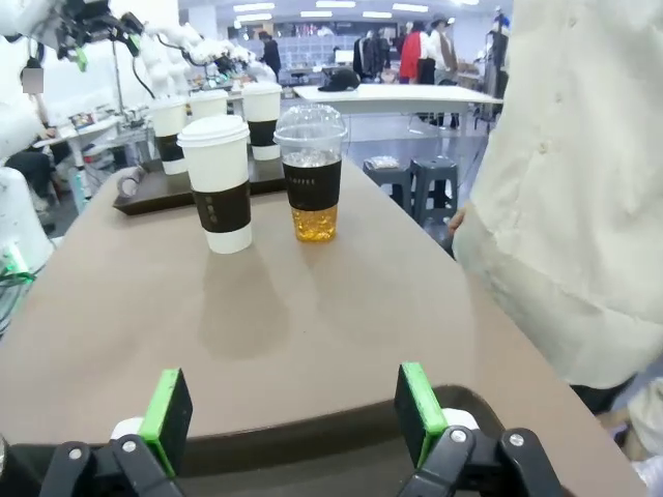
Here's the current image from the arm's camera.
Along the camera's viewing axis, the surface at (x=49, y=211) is 2580 millimetres out.
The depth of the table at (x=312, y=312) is 383 millimetres.
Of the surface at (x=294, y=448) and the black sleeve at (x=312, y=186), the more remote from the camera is the black sleeve at (x=312, y=186).
